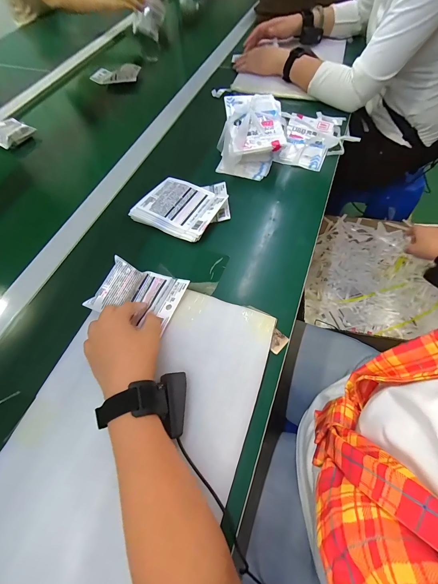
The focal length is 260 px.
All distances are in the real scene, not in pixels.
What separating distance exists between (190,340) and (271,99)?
1.702ft

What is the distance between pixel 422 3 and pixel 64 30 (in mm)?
1240

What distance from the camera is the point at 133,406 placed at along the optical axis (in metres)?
0.259

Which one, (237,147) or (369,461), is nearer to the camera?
(369,461)

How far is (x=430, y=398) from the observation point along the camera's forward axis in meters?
0.223

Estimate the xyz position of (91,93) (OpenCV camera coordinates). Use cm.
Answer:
(-61.0, -95.3, 125.5)

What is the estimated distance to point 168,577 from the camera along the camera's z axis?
0.207 m

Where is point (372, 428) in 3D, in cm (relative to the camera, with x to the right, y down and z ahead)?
(15.6, 14.0, 26.7)

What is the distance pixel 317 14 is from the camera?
0.750 m

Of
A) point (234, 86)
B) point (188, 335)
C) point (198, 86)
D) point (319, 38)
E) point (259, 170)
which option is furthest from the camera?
point (198, 86)

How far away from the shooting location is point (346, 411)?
1.092 feet

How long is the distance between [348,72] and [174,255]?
1.916 feet

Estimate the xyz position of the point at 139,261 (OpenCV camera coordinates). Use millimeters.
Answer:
(-134, -52, 439)

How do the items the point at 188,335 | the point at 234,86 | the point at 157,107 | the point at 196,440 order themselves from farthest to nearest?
the point at 157,107
the point at 234,86
the point at 188,335
the point at 196,440

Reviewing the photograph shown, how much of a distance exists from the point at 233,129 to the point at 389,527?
587 mm

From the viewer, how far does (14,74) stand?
2.650 feet

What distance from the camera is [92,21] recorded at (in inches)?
39.65

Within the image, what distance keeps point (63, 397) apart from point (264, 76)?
0.885m

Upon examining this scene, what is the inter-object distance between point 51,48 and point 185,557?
1641 millimetres

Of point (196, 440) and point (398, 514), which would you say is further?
point (196, 440)

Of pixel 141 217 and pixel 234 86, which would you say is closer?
pixel 141 217

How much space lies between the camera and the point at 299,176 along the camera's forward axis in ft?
1.814

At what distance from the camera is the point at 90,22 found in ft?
3.316
